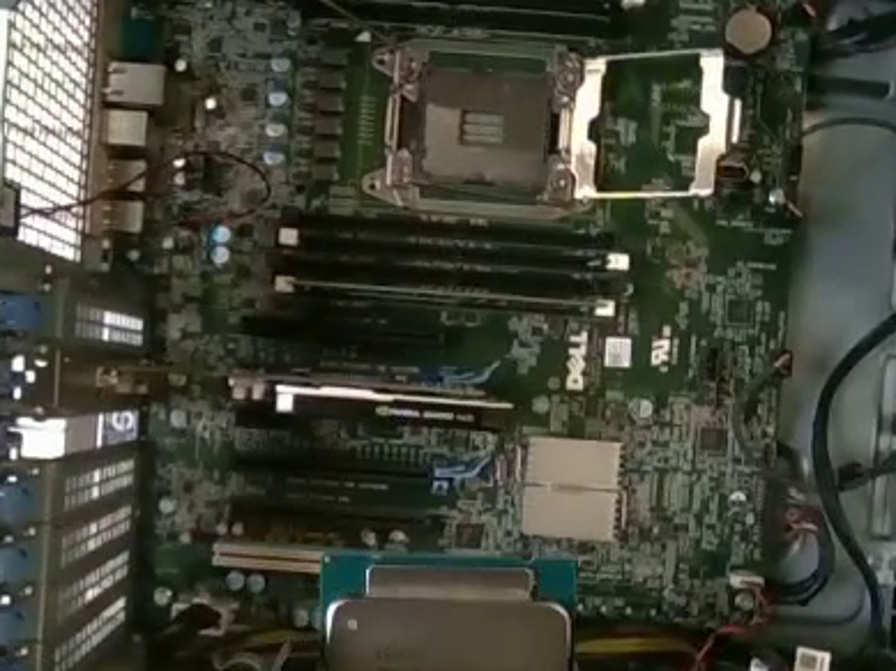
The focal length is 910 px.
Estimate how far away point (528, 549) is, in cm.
41.3
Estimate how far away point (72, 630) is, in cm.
33.8
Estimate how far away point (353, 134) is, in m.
0.407
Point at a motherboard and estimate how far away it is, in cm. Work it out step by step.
Position in the image: (459, 236)
Endpoints: (116, 265), (785, 300)
Size in the image = sqrt((785 - 116)**2 + (300 - 265)**2) = 670 px
True size ~ 30.0 cm
Distance from the camera = focal length * true size / size in the image = 910 * 30.0 / 670 = 40.7 cm
